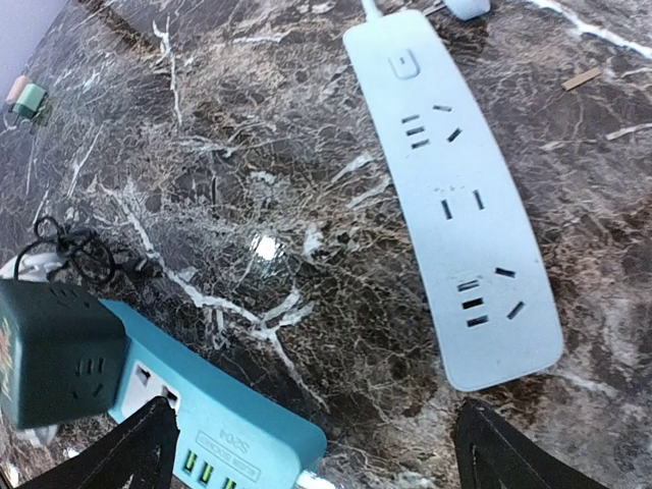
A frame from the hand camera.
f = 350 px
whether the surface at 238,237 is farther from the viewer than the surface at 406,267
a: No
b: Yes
b
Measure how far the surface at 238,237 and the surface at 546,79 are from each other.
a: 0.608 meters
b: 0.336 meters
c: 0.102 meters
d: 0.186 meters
d
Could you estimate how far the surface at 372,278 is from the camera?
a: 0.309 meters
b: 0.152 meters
b
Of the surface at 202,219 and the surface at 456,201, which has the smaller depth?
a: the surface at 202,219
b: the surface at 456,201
b
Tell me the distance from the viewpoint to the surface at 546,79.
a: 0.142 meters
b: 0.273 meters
a
